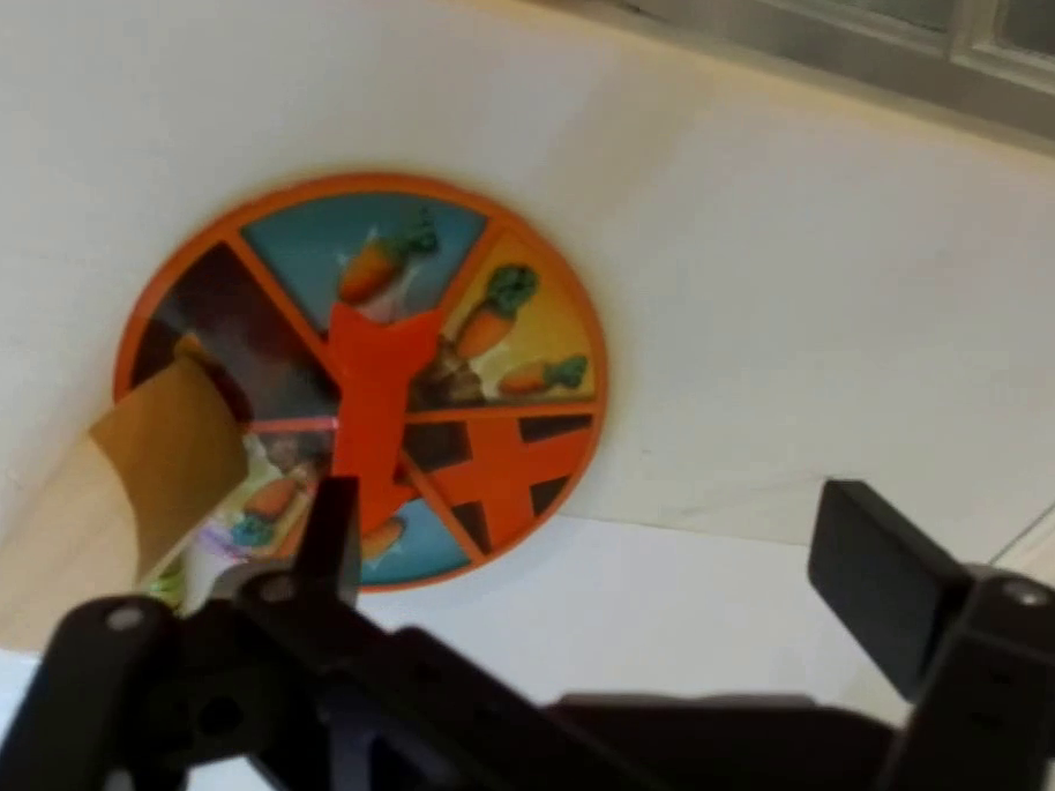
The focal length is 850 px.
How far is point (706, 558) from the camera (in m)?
0.211
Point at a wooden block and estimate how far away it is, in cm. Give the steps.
Pixel: (176, 462)
Edges: (52, 473), (163, 571)
Span in the image = sqrt((163 - 52)^2 + (571 - 473)^2) = 148 px
True span ≈ 2.6 cm
Distance = focal length * true span / span in the image = 850 * 2.6 / 148 = 14.9 cm
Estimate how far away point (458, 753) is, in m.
0.080
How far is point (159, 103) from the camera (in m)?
0.134
